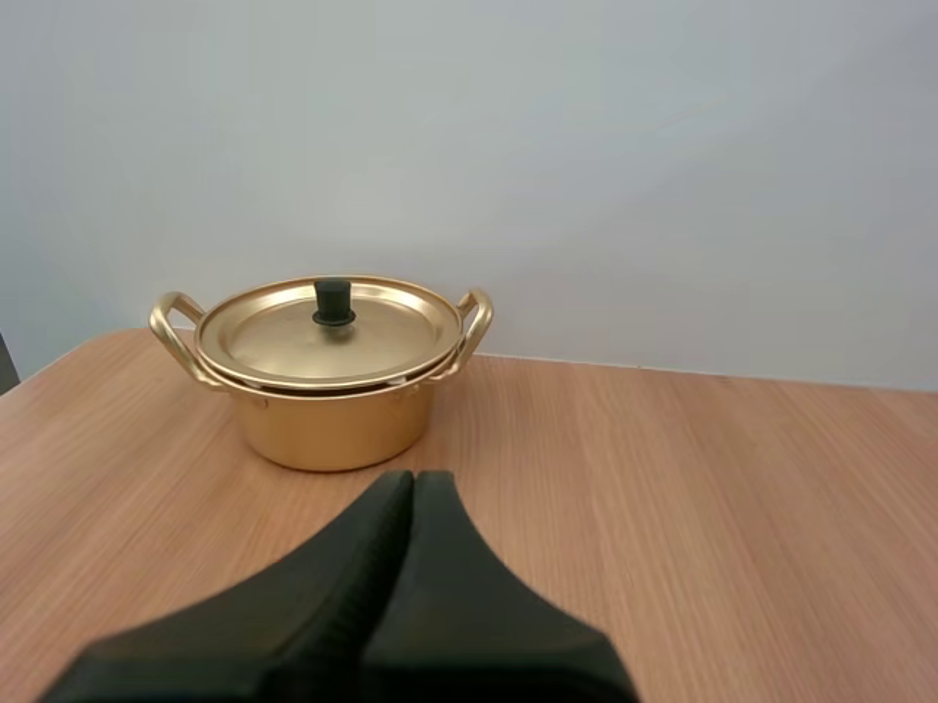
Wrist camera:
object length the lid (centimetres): 15.9
